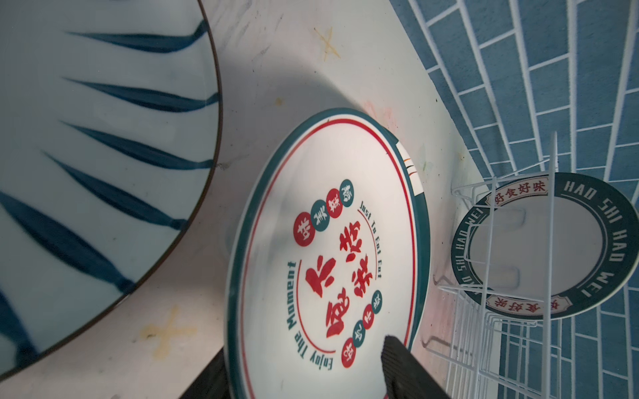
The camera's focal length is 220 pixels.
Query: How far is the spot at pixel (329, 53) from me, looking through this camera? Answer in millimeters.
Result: 186 millimeters
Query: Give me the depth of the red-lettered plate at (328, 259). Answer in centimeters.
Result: 15.5 centimeters
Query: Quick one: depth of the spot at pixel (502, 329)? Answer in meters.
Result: 0.663 meters
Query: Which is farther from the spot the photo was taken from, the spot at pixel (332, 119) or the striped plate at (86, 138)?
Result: the spot at pixel (332, 119)
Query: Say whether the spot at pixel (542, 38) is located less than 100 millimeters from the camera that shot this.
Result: no
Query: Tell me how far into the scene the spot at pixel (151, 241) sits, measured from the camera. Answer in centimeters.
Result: 9.8 centimeters
